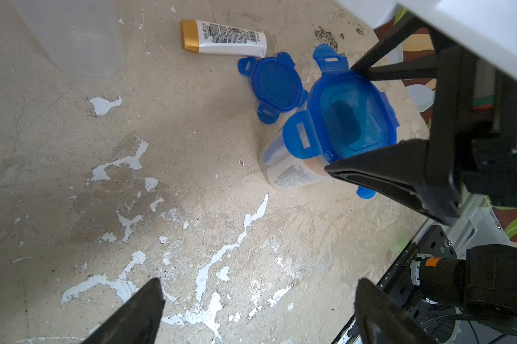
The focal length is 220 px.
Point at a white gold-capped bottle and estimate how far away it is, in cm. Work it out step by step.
Position in the image: (223, 41)
Edge pixels: (181, 34), (267, 46)
Apparent span = sqrt((267 - 181)^2 + (46 - 34)^2) = 87 px
Physical span ≈ 11.8 cm
Distance = focal length * physical span / apparent span = 220 * 11.8 / 87 = 29.8 cm
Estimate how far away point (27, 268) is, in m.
0.19
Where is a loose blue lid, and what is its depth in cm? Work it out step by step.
Position in the image: (273, 86)
Edge pixels: (263, 58), (285, 112)
Apparent span = sqrt((285 - 263)^2 + (112 - 58)^2) = 58 px
Physical span ≈ 8.7 cm
Distance = focal length * physical span / apparent span = 220 * 8.7 / 58 = 33.0 cm
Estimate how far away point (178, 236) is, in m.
0.24
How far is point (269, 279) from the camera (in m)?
0.27
